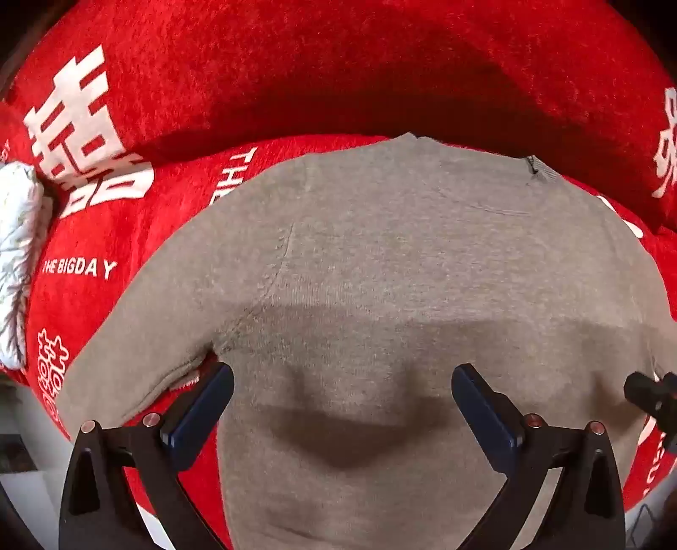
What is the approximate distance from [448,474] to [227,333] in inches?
6.18

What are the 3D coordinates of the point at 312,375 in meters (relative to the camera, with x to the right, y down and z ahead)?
(-0.015, 0.050, 0.137)

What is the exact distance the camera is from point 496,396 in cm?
7.5

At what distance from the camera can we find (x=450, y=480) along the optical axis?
105 millimetres

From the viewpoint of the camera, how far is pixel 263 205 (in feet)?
0.568

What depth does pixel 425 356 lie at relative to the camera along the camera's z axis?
13.3 centimetres

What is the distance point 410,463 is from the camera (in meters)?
0.113

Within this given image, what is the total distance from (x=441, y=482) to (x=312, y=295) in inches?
5.24

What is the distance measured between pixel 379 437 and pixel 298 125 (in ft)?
0.905

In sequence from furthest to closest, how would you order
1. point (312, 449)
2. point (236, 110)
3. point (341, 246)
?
point (236, 110) > point (341, 246) > point (312, 449)

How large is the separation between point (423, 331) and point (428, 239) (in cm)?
5.6

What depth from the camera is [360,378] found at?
13.4 centimetres

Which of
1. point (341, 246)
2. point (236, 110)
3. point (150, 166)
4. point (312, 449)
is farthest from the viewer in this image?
point (150, 166)

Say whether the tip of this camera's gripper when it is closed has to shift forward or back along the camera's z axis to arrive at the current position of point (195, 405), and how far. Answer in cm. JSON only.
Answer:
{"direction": "back", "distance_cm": 5.5}

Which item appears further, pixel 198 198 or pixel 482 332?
pixel 198 198

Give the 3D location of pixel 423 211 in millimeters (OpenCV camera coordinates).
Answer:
(53, -47, 157)

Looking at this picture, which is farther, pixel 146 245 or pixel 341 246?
pixel 146 245

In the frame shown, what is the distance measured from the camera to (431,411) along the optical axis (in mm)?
122

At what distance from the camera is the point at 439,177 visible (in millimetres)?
167

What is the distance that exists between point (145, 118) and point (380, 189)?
29.0cm

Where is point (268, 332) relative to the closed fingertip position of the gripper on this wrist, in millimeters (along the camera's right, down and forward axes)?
(-42, -7, 17)

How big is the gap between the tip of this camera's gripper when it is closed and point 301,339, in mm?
26

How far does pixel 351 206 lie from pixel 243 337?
4.24 inches

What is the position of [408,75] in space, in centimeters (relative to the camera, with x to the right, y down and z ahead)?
(5.6, -17.2, 15.8)

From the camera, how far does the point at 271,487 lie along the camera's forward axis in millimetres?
113

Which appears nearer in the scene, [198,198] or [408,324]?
[408,324]

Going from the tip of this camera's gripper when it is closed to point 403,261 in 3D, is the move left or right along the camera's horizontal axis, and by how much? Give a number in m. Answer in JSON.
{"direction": "right", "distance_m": 0.037}
